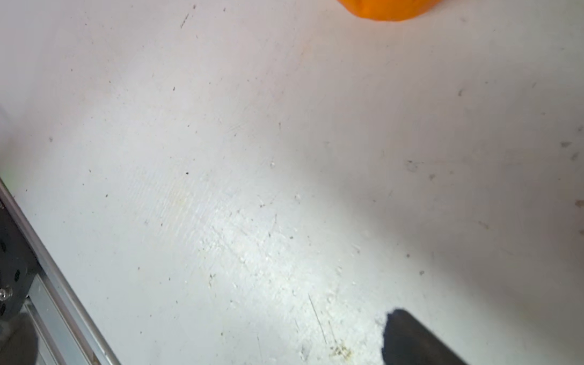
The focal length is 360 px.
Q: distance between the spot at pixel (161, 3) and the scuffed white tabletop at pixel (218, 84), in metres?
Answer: 0.082 metres
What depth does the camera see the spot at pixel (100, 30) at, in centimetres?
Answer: 26.2 centimetres
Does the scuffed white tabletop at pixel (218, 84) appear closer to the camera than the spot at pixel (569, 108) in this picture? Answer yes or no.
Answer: no
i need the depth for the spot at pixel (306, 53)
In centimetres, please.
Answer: 19.8 centimetres
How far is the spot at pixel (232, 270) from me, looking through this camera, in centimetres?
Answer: 21.5 centimetres
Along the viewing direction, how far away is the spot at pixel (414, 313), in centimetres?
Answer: 18.2 centimetres
